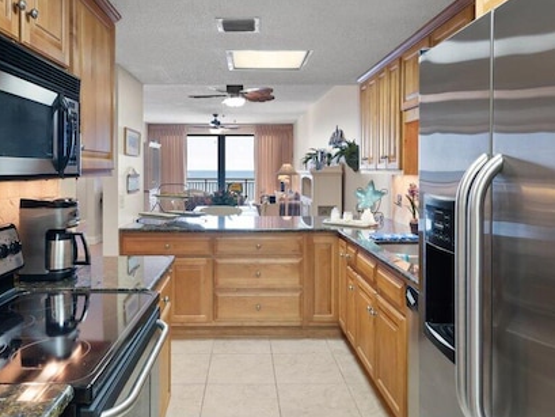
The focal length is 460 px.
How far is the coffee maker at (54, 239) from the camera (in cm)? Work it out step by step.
Opposite edges: (54, 198), (54, 280)
True span ≈ 33.5 cm
Apparent span = 280 - 198 = 82 px
Distance from the camera = focal length × true span / apparent span = 460 × 33.5 / 82 = 187.9 cm
